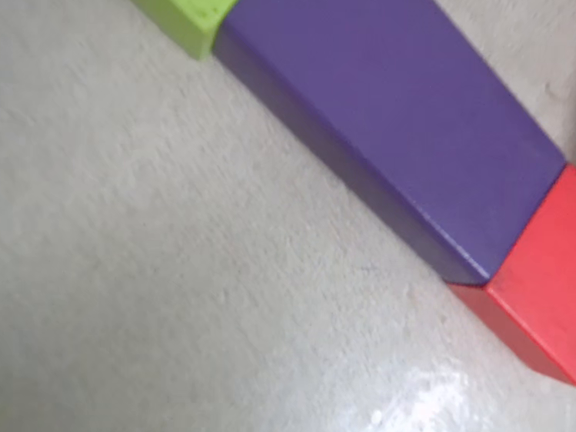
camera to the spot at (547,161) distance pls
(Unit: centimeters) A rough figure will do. 9
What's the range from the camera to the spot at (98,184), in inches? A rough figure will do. 4
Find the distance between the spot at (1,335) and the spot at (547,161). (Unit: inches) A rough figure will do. 4
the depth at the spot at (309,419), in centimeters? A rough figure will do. 10
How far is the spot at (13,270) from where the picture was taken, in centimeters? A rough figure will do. 9
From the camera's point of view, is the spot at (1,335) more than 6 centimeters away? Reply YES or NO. YES
